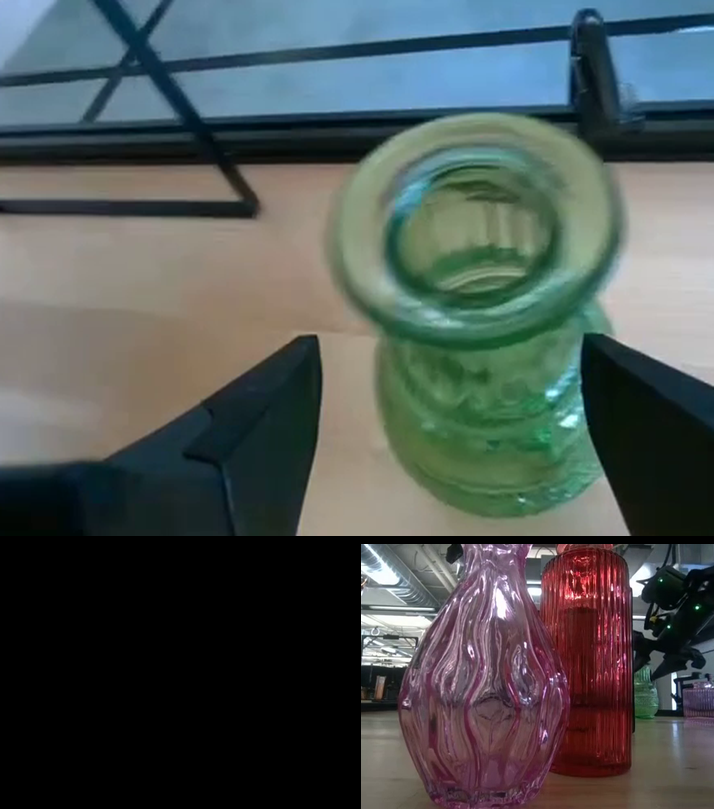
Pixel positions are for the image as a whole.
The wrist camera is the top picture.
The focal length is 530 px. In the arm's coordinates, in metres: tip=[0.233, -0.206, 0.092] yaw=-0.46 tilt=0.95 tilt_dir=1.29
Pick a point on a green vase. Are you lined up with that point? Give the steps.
Green vase: pixel (477, 315)
Spot straight below the gripper: (443, 360)
Error right in the picture ≈ 0.010 m
Error up in the picture ≈ -0.004 m
Picture right, in the arm's axes = (cos(yaw), sin(yaw)) = (cos(-0.46), sin(-0.46)) = (0.896, -0.444)
Picture up, in the arm's axes = (-sin(yaw), cos(yaw)) = (0.444, 0.896)
Move = error right · picture right + error up · picture up = 0.010 · (0.896, -0.444) + (-0.004) · (0.444, 0.896) = (0.007, -0.008) m
New position = tip + move = (0.233, -0.206) + (0.007, -0.008) = (0.240, -0.214) m
Length of the move = √(0.007² + (-0.008)²) = 0.011 m
Lined up (within 0.02 m)? 0.011 < 0.02, so yes
